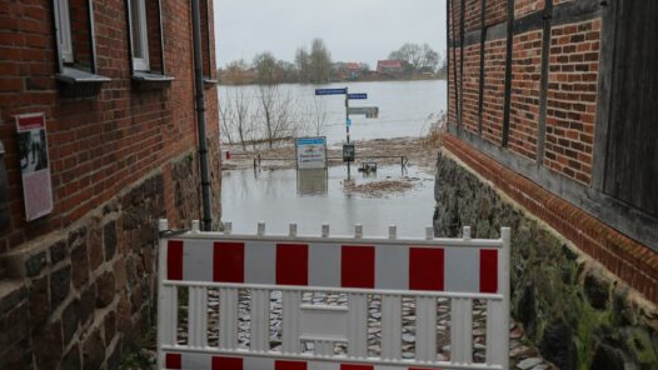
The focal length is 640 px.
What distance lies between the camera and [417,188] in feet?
51.5

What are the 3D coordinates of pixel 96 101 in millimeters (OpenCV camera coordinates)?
(-1457, -522, 3996)

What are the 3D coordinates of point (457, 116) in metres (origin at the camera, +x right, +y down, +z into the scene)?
(1.78, -0.95, 8.84)

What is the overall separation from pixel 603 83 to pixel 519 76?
189 cm

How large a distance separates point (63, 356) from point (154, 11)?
11.7 feet

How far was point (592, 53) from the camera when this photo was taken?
3955mm

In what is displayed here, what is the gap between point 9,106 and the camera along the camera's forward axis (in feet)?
9.25

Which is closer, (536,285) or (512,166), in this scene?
(536,285)

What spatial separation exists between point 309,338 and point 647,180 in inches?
77.5

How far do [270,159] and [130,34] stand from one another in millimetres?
17473

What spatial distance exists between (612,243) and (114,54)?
3.42 metres

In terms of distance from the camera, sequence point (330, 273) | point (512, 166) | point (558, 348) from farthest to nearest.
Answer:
point (512, 166)
point (558, 348)
point (330, 273)

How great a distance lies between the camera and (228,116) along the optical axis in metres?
32.7

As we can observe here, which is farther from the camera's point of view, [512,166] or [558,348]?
[512,166]

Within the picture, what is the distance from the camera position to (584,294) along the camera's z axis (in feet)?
12.8

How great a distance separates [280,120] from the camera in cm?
3273

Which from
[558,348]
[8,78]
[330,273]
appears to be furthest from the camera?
[558,348]

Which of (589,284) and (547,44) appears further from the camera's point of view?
(547,44)

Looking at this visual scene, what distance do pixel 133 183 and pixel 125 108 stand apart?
58 centimetres

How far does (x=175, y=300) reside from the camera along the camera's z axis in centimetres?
369

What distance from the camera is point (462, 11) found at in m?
8.24

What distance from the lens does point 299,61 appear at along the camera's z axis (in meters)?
50.3

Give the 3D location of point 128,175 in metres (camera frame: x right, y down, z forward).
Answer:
(-1.49, -0.07, 4.73)
